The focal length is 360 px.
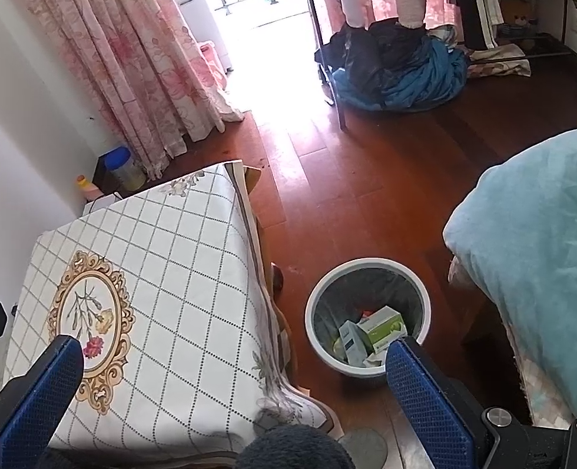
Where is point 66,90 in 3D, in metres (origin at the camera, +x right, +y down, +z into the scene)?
(-1.025, -0.693, 1.390)

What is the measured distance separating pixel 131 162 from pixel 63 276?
91.9 cm

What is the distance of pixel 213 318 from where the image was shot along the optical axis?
0.554m

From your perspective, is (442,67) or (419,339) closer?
(419,339)

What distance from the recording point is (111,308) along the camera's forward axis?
24.03 inches

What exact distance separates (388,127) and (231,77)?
110.9 centimetres

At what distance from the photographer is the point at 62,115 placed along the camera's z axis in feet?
4.683

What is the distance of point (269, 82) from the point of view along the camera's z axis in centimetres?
187.9

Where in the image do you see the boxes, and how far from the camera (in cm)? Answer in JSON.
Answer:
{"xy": [377, 328], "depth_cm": 73.4}

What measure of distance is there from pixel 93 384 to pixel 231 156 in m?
1.174

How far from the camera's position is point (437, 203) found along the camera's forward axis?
111.8 cm

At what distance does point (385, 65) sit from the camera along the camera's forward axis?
1.252m

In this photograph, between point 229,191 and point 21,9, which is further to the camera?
point 21,9

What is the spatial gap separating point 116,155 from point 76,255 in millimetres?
888

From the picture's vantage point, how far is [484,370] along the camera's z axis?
2.543 ft

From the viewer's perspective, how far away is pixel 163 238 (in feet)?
2.265

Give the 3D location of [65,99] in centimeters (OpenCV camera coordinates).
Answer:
(-104.4, -65.8, 141.5)

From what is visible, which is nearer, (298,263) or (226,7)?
(298,263)
